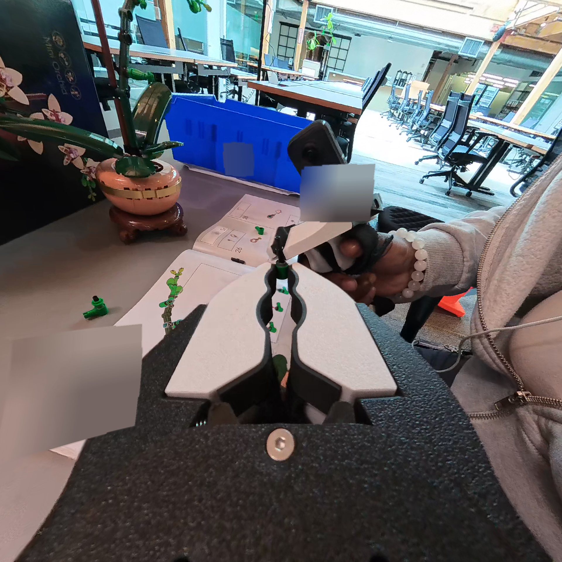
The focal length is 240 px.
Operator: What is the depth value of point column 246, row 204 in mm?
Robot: 395 millimetres
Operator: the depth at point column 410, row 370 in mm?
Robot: 69 millimetres
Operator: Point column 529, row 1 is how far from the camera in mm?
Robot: 4273 millimetres
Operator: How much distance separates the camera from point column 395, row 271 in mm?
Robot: 241 millimetres
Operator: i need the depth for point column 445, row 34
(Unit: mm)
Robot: 4974 millimetres
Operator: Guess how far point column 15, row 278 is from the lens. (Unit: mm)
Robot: 209 millimetres
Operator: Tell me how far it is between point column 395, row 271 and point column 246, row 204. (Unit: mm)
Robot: 262 millimetres
